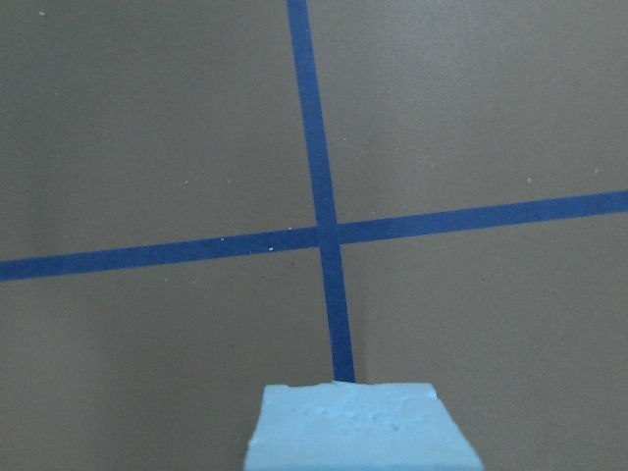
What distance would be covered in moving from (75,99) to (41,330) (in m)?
0.117

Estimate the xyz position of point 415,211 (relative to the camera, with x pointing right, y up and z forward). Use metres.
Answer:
(0.049, 0.011, 0.220)

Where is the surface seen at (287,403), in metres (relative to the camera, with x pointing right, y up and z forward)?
(-0.010, -0.065, 0.174)

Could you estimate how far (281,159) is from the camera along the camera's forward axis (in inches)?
8.79

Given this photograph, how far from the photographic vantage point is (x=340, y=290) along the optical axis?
219mm

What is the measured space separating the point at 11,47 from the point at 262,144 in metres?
0.140

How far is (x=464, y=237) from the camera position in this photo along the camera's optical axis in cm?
21.8

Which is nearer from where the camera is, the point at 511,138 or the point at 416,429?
the point at 416,429

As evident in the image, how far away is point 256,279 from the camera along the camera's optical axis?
0.724 feet

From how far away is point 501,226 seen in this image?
8.58 inches

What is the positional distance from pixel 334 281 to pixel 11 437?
17.6cm

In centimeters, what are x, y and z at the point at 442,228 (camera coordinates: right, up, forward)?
(6.2, 0.3, 21.9)

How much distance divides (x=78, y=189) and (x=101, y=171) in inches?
0.58

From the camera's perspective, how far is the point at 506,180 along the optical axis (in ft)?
0.718

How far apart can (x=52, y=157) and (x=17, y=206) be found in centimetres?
3.0

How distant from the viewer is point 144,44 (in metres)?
0.229

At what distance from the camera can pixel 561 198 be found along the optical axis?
0.218 m

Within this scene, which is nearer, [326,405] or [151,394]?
[326,405]

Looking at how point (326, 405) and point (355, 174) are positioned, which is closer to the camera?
point (326, 405)

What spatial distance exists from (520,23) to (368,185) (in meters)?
0.111

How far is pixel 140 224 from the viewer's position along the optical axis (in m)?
0.224
